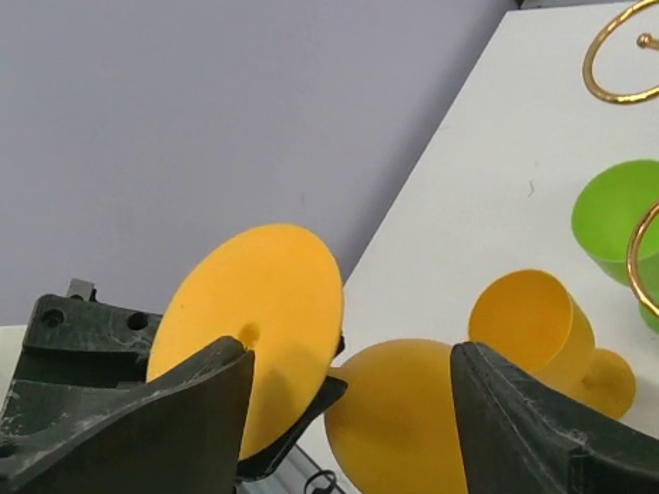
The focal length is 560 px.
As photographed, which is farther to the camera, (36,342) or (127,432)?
(36,342)

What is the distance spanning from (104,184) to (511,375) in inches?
23.41

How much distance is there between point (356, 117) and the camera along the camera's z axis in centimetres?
78.8

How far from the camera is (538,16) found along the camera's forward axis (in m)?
0.807

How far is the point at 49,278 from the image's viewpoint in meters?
0.616

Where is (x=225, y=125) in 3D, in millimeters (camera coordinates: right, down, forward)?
(-124, -144, 685)

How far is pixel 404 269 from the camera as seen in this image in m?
0.747

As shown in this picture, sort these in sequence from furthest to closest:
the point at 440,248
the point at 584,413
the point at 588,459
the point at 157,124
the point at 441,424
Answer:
the point at 440,248
the point at 157,124
the point at 441,424
the point at 584,413
the point at 588,459

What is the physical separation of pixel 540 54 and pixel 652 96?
0.608 m

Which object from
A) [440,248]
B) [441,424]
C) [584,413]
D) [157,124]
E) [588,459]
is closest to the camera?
[588,459]

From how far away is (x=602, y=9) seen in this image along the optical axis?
2.383 ft

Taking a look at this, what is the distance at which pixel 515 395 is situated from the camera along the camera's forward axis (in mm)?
97

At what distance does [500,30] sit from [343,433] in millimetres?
799

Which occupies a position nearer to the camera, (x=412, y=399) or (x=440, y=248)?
(x=412, y=399)

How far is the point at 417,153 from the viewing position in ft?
2.843

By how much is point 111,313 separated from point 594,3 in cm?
78.5

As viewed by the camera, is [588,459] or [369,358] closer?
[588,459]

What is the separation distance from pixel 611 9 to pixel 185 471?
2.668ft

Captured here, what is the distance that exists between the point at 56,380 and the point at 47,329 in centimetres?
2.0

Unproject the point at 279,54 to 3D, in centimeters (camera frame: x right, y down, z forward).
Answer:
(-6.0, -23.4, 70.0)

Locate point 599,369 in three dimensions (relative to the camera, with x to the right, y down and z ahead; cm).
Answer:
(25.3, 11.4, 50.1)

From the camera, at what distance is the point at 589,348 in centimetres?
39.8

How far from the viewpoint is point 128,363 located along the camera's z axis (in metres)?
0.212
